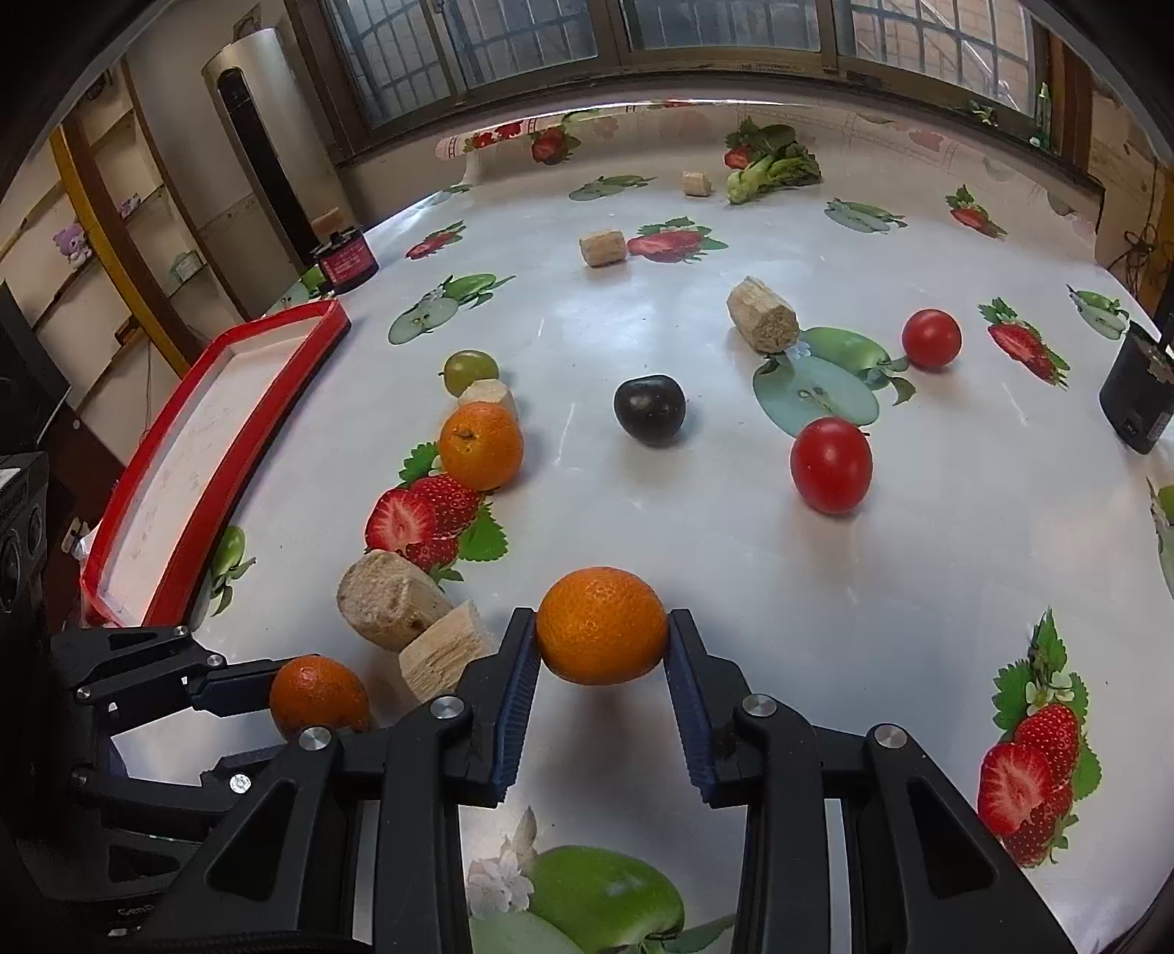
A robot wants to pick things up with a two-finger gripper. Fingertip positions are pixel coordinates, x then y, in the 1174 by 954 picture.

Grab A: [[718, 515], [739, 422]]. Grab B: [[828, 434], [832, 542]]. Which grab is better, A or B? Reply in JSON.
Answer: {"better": "B", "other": "misses"}

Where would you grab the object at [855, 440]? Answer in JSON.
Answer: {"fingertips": [[760, 456], [888, 509]]}

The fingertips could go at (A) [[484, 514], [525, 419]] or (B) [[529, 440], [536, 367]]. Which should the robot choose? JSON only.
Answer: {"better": "A", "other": "finger_hits_object"}

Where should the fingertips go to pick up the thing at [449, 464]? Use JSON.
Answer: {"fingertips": [[434, 504], [537, 415]]}

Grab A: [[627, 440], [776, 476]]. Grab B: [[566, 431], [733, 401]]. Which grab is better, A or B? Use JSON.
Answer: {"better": "B", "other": "finger_hits_object"}

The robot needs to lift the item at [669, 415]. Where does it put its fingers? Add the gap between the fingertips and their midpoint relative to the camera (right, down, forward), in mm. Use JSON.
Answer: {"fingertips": [[641, 374], [669, 487]], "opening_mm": 66, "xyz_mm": [23, -34, 183]}

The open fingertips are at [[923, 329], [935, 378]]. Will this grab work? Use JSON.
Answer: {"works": true}

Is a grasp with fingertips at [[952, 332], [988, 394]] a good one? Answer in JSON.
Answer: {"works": false, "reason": "slips"}

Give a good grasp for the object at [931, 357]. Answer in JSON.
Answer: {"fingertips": [[892, 341], [963, 362]]}

